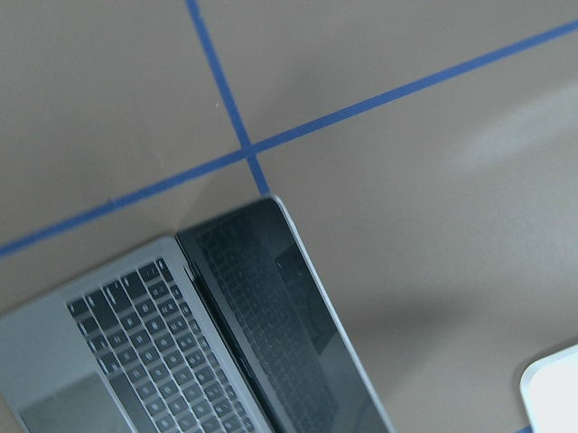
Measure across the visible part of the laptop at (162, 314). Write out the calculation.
Physical span ≈ 31.8 cm
Opposite edges: (8, 314), (335, 314)
Apparent span = 335 − 8 = 327 px
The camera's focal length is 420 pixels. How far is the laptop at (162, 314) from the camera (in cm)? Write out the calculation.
Distance from the camera = focal length × physical span ÷ apparent span = 420 × 31.8 ÷ 327 = 40.8 cm
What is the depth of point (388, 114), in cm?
42.2
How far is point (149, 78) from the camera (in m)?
0.399
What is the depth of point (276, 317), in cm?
42.6
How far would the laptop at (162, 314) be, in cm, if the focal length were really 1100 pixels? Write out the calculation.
Distance from the camera = focal length × physical span ÷ apparent span = 1100 × 31.8 ÷ 327 = 107.0 cm
